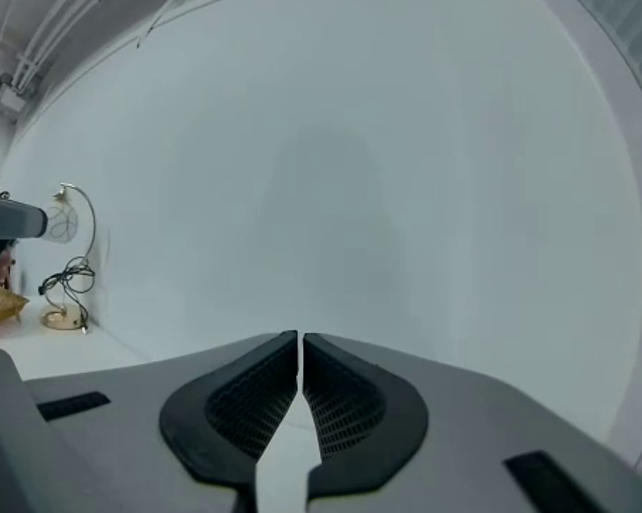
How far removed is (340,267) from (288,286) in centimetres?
9.8

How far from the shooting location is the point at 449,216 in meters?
0.341

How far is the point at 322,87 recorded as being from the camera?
1.264 ft

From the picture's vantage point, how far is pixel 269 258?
1.254 ft

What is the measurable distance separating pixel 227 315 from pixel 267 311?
0.278 ft

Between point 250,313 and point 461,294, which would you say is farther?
point 250,313

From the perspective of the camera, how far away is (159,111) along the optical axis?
460 mm

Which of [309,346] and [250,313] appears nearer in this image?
[309,346]

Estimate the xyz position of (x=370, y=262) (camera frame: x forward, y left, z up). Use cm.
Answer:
(35.7, -8.2, -1.1)

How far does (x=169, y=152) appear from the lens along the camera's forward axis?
438 millimetres

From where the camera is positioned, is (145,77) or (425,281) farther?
(145,77)

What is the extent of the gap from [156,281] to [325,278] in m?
0.392

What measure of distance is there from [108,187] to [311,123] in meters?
0.671

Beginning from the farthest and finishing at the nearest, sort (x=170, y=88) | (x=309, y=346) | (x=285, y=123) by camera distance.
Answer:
(x=170, y=88), (x=285, y=123), (x=309, y=346)

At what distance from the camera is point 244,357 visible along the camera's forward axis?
8.0 centimetres

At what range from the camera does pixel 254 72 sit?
1.362 ft

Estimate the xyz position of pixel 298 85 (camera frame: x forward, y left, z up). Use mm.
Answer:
(394, 45, 385)

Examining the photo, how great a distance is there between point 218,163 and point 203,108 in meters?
0.201

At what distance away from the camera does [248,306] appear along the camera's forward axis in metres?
0.384

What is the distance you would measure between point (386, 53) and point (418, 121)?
21.4 centimetres

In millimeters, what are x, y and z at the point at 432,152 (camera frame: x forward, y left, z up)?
(348, -211, 186)

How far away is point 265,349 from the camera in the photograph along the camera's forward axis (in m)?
0.088

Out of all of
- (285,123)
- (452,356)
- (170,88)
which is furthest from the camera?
(170,88)
